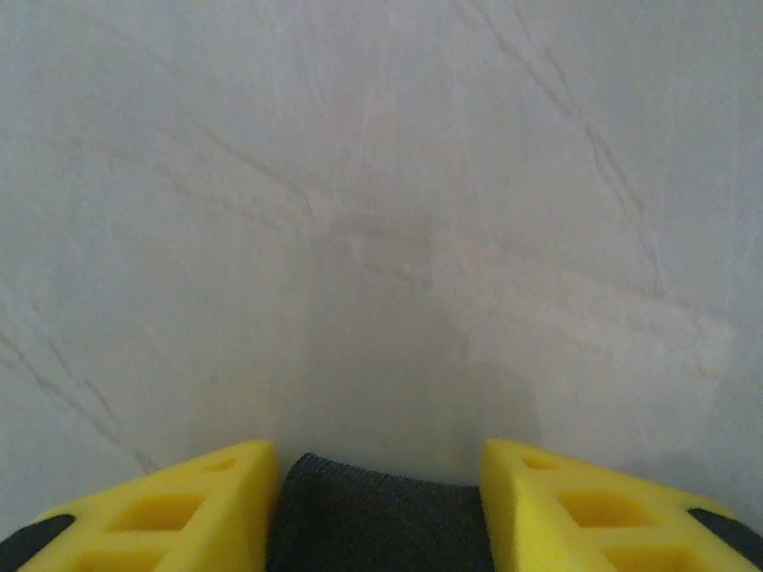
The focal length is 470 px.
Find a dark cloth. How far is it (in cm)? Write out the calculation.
Pixel: (342, 517)
Opposite edges: (274, 513), (482, 513)
Size in pixels = 482 - 274 = 208 px
True size: about 4.1 cm
Depth = focal length * true size / size in pixels = 470 * 4.1 / 208 = 9.3 cm
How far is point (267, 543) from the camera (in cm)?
8.8
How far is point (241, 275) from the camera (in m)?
0.093
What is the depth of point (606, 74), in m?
0.094
